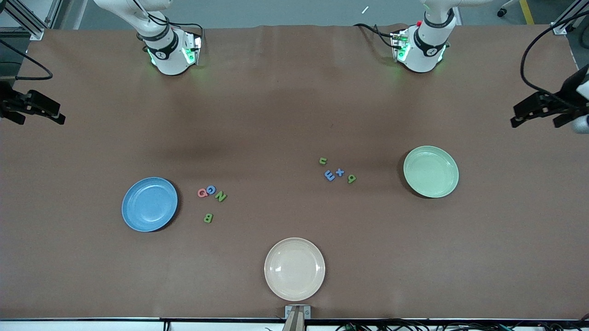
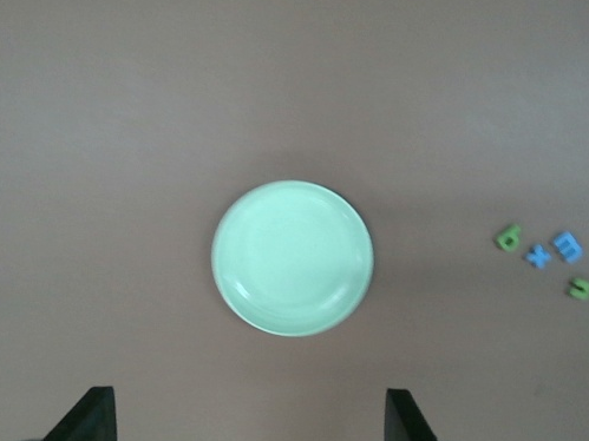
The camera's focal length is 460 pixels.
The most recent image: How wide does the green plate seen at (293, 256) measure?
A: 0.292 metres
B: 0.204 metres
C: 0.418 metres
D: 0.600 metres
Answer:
B: 0.204 metres
